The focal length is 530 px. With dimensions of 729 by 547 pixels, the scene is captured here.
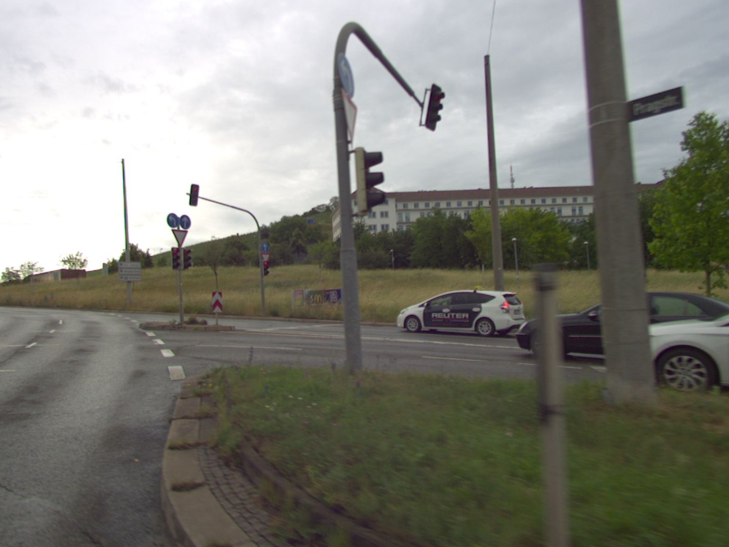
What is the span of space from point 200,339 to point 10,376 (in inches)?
337

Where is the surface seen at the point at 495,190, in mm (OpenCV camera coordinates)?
(5242, -3293, 22398)

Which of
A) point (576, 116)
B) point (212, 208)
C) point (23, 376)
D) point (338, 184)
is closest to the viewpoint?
point (576, 116)

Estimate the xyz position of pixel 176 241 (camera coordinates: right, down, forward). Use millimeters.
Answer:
(-7475, -1237, 20245)

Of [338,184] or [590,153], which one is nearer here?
[590,153]

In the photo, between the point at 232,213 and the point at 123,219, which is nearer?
the point at 232,213

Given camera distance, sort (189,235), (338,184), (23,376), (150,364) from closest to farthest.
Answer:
(338,184) → (23,376) → (150,364) → (189,235)

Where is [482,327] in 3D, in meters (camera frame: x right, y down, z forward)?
(3.94, 1.78, 18.54)

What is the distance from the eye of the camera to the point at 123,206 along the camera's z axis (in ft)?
133

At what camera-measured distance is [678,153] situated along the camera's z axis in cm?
2311

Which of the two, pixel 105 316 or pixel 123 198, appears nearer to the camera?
pixel 105 316

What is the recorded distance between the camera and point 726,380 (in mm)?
7018

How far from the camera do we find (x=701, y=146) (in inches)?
866

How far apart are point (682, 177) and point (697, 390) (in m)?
19.9

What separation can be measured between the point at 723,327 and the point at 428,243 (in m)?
74.4

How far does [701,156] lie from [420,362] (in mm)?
16572

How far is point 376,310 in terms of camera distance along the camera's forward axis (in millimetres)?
27091

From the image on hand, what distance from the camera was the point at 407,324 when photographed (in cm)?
2021

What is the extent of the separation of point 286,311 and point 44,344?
42.0ft

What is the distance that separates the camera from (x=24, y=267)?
70641 mm

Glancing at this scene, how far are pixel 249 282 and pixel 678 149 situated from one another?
49429 mm

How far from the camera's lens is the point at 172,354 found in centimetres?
1297

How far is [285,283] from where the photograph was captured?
60.0m
